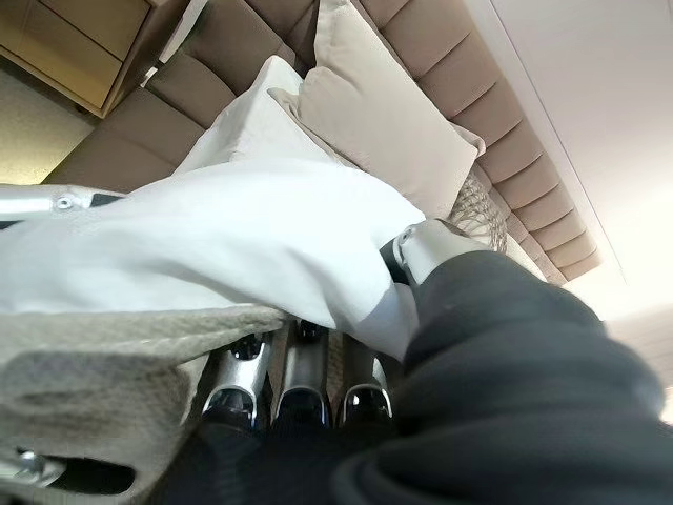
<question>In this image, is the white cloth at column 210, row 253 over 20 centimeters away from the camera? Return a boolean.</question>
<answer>False</answer>
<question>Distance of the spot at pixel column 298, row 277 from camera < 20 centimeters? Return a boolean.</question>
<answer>True</answer>
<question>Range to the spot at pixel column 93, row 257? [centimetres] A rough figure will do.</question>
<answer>7</answer>
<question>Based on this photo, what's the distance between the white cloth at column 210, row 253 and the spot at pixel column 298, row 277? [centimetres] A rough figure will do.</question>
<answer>2</answer>
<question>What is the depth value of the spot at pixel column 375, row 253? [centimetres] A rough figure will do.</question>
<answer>10</answer>
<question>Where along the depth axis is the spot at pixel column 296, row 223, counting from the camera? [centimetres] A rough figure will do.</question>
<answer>9</answer>
